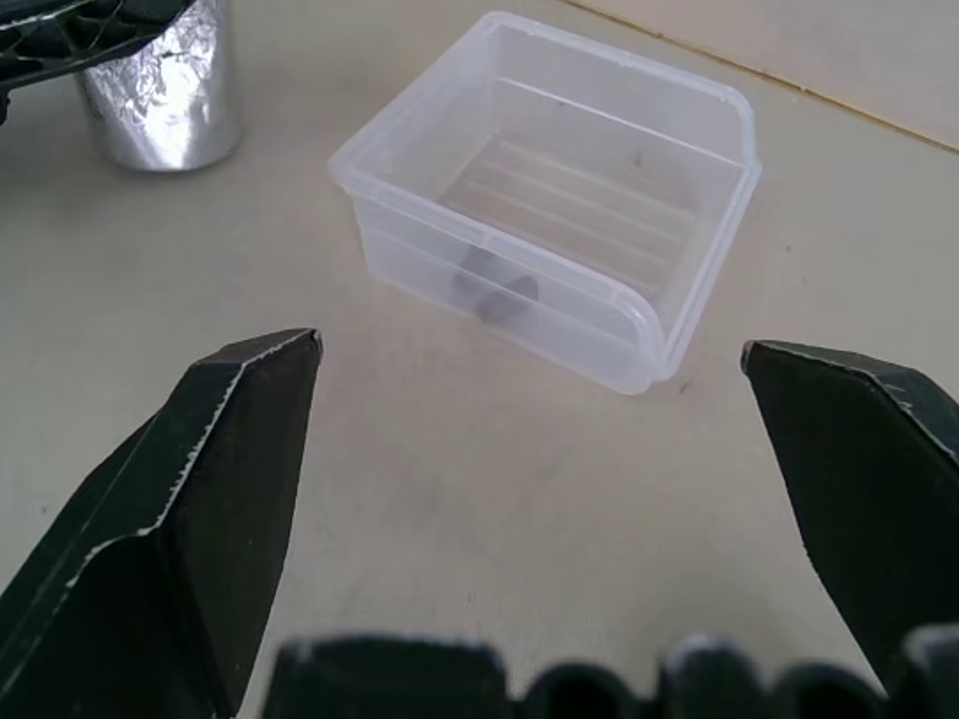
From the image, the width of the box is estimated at 5 inches.
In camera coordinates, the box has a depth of 8 inches.
